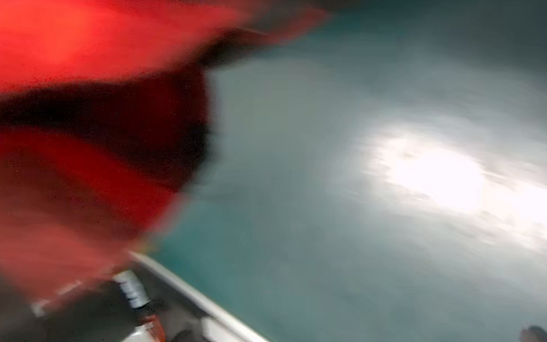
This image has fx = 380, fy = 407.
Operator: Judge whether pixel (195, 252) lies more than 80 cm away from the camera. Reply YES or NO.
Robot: NO
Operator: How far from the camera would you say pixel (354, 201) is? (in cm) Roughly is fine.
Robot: 21 cm
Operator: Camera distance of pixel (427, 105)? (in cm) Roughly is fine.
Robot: 16 cm
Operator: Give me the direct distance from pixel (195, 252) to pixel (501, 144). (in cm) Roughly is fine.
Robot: 26 cm
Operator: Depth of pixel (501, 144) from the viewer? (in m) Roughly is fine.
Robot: 0.14 m
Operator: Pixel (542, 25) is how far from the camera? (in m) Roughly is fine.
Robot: 0.12 m
